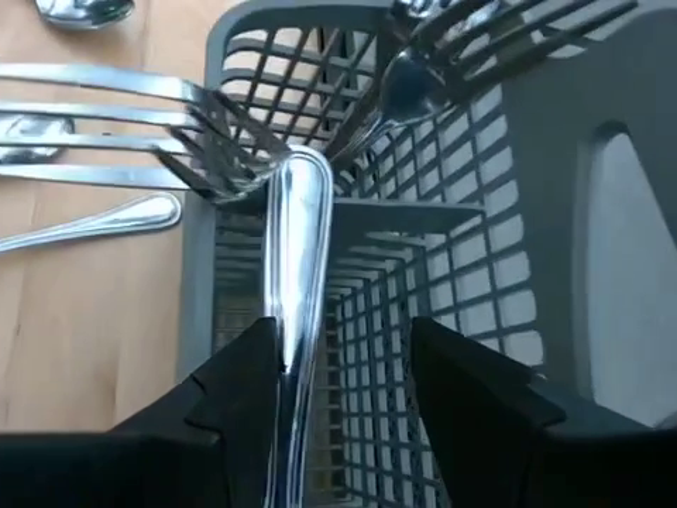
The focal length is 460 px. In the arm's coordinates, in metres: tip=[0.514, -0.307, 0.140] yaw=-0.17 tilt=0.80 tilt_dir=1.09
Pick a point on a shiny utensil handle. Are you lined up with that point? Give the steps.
Shiny utensil handle: at (299, 189)
Spot straight below the gripper: (234, 392)
Offset right in the image: about -0.012 m (measured parallel to the ground, though from here the point appears right of the landing spot)
Offset up in the image: about 0.033 m
Image right, in the arm's axes = (cos(yaw), sin(yaw)) = (cos(-0.17), sin(-0.17)) = (0.986, -0.169)
Image up, in the arm's axes = (-sin(yaw), cos(yaw)) = (0.169, 0.986)
Move = offset right * image right + offset up * image up = -0.012 * (0.986, -0.169) + 0.033 * (0.169, 0.986) = (-0.006, 0.035) m
Goal = tip + move = (0.514, -0.307) + (-0.006, 0.035) = (0.508, -0.272) m
Distance to move = sqrt((-0.006)^2 + 0.035^2) = 0.036 m
Lined up (within 0.02 m)? 0.036 >= 0.02, so no
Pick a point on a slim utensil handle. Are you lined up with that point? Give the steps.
Slim utensil handle: at (148, 213)
Spot straight below the gripper: (234, 392)
Offset right in the image: about -0.053 m
Offset up in the image: about 0.087 m
Image right, in the arm's axes = (cos(yaw), sin(yaw)) = (cos(-0.17), sin(-0.17)) = (0.986, -0.169)
Image up, in the arm's axes = (-sin(yaw), cos(yaw)) = (0.169, 0.986)
Move = offset right * image right + offset up * image up = -0.053 * (0.986, -0.169) + 0.087 * (0.169, 0.986) = (-0.038, 0.095) m
Goal = tip + move = (0.514, -0.307) + (-0.038, 0.095) = (0.476, -0.212) m
Distance to move = sqrt((-0.038)^2 + 0.095^2) = 0.102 m
Lined up (within 0.02 m)? 0.102 >= 0.02, so no
